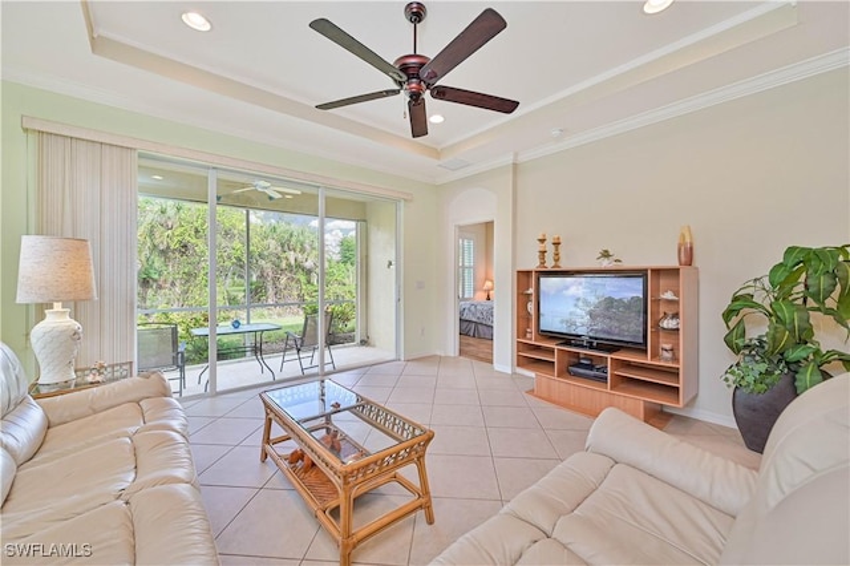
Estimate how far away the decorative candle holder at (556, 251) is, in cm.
382.8
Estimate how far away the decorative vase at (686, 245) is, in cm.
290.3
